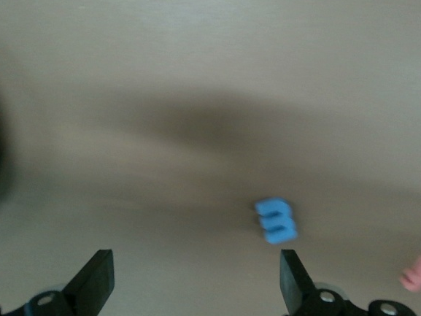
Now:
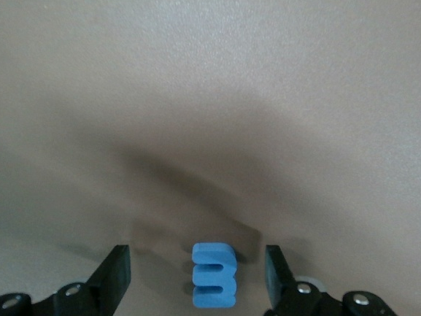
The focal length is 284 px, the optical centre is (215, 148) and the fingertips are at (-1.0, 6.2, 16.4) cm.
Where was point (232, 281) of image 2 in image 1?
[290, 220]
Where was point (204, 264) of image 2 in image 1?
[268, 214]
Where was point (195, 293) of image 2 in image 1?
[266, 234]
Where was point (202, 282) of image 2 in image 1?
[270, 226]
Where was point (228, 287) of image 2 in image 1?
[288, 226]
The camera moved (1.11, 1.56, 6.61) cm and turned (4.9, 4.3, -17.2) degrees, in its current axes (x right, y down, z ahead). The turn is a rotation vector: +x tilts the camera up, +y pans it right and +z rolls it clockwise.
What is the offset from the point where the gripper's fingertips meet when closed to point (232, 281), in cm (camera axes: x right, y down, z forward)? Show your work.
In image 1: (290, 220)
Lens distortion: small
With the camera's turn undone = (290, 220) rotated by (-4.9, -4.3, 17.2) degrees = (241, 261)
Parallax in y = 261 − 281 = -20 px
Pixels from centre = 261 − 148 = 113 px
Depth = (focal length × move down − pixels from centre × move ahead) ÷ parallax = (284 × 1.56 − 113 × 6.61) ÷ (-20) = (443.04 − 746.93) ÷ (-20) = -303.89 ÷ (-20) = 15.2 cm
Right of the camera = (x − centre x) × depth ÷ focal length = (232 − 215) × 15.2 ÷ 284 = 0.9 cm
Down from the camera = (y − centre y) × depth ÷ focal length = (281 − 148) × 15.2 ÷ 284 = 7.1 cm
Offset = (right, down, depth) − fingertips = (0.9, 7.1, 15.2) − (-1.0, 6.2, 16.4) = (1.9, 0.9, -1.2) cm
Between the fingers? yes
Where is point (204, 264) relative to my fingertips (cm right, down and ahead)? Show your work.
In image 1: (268, 214)
Lens distortion: small
With the camera's turn undone = (268, 214) rotated by (-4.9, -4.3, 17.2) degrees = (222, 249)
Parallax in x = 222 − 204 = 18 px
Pixels from centre = 222 − 215 = 7 px
Depth = (focal length × move right − pixels from centre × move ahead) ÷ parallax = (284 × 1.11 − 7 × 6.61) ÷ 18 = (315.24 − 46.27) ÷ 18 = 268.97 ÷ 18 = 14.9 cm
Right of the camera = (x − centre x) × depth ÷ focal length = (204 − 215) × 14.9 ÷ 284 = -0.6 cm
Down from the camera = (y − centre y) × depth ÷ focal length = (264 − 148) × 14.9 ÷ 284 = 6.1 cm
Offset = (right, down, depth) − fingertips = (-0.6, 6.1, 14.9) − (-1.0, 6.2, 16.4) = (0.4, -0.1, -1.5) cm
Between the fingers? yes
